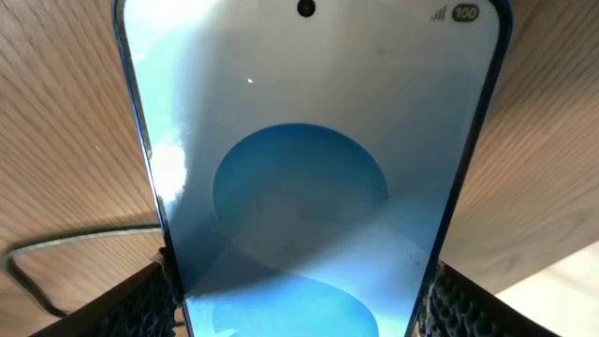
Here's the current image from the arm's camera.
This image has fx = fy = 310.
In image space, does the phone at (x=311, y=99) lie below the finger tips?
No.
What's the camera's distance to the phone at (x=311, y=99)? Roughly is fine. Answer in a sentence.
Seen from the camera, the phone lies at a depth of 62 mm.
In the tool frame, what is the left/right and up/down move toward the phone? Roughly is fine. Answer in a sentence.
The end effector points straight at the phone after shifting 3 mm right and 57 mm up.
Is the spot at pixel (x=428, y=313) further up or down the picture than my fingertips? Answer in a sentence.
In the picture, the spot at pixel (x=428, y=313) appears further down.
